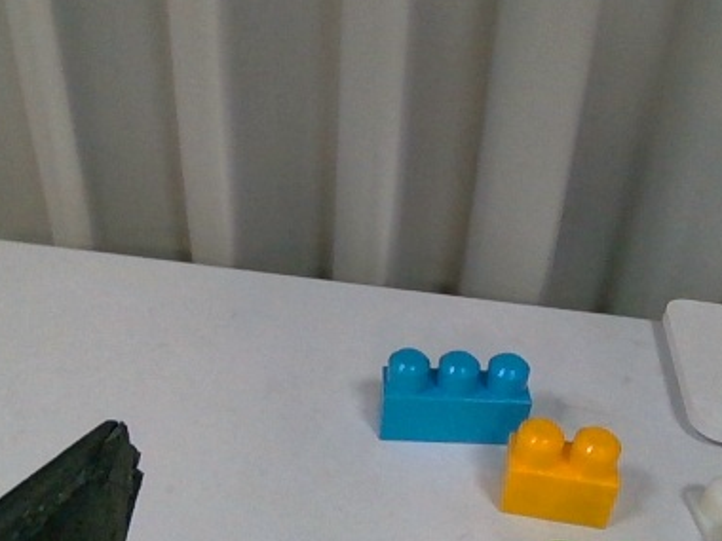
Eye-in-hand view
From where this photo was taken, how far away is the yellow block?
0.439 m

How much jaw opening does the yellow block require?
0.066 m

